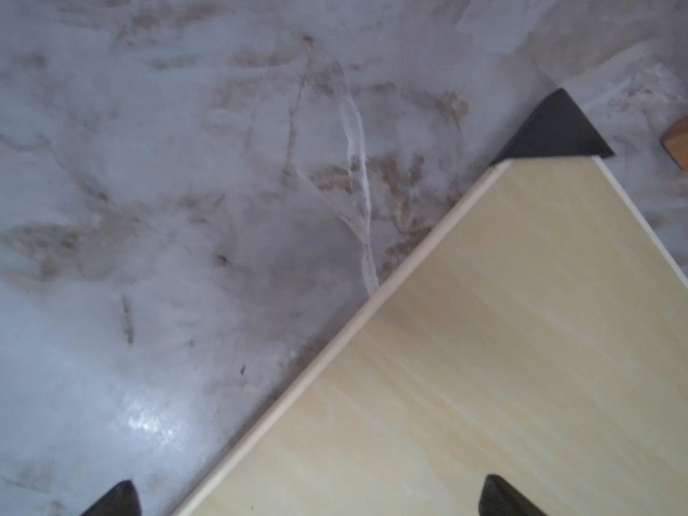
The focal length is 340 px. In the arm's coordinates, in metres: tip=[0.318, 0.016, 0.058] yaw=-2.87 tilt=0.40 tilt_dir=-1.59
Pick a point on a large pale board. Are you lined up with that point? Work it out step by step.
Large pale board: at (537, 358)
Spot straight below the gripper: (299, 415)
Gap right in the image: about 0.104 m
Gap up in the image: about 0.020 m
Image right, in the arm's axes = (cos(yaw), sin(yaw)) = (cos(-2.87), sin(-2.87)) = (-0.963, -0.268)
Image up, in the arm's axes = (-sin(yaw), cos(yaw)) = (0.268, -0.963)
Move = gap right * image right + gap up * image up = 0.104 * (-0.963, -0.268) + 0.020 * (0.268, -0.963) = (-0.095, -0.047) m
Target = tip + move = (0.318, 0.016) + (-0.095, -0.047) = (0.223, -0.031) m
Length of the move = sqrt((-0.095)^2 + (-0.047)^2) = 0.106 m
Lined up (within 0.02 m)? 0.106 >= 0.02, so no
